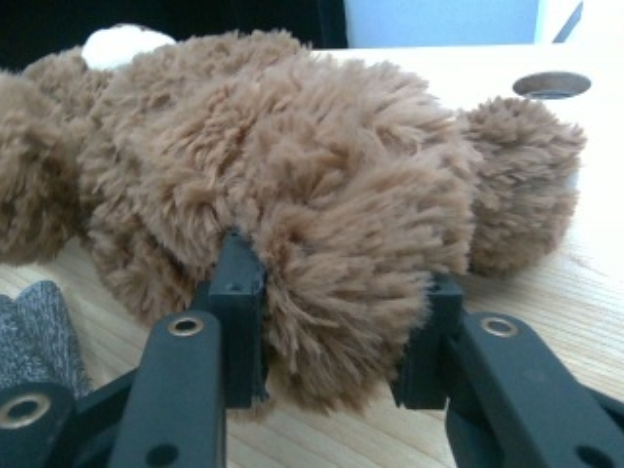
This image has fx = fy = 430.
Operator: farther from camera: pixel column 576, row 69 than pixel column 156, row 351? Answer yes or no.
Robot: Yes
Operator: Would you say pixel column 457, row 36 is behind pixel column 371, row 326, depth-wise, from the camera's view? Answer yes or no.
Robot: Yes
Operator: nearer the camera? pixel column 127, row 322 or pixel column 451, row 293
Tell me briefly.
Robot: Pixel column 451, row 293 is closer to the camera.
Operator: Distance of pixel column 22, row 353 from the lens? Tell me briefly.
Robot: 0.187 m, roughly.
